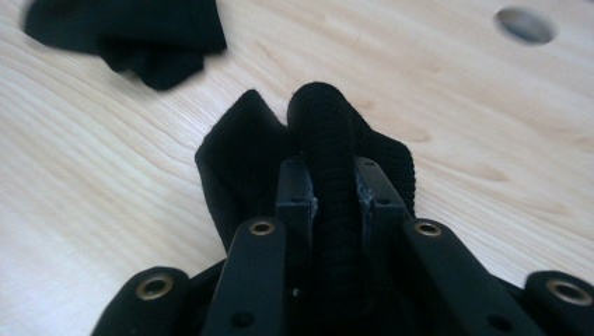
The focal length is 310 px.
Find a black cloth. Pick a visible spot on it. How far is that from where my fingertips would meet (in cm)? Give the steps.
Where the fingertips would meet: at (320, 185), depth ~ 11.2 cm
Black cloth: at (153, 37), depth ~ 18.9 cm
Ahead = object depth - fingertip depth = 18.9 - 11.2 = 7.7 cm
Right of the fingertips ~ -9.8 cm
Down from the fingertips ~ -8.8 cm
Distance = sqrt(ahead**2 + right**2 + down**2) = sqrt(7.7**2 + (-9.8)**2 + (-8.8)**2) = 15.3 cm
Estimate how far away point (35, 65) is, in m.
0.20
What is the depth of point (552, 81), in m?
0.23
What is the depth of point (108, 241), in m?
0.15
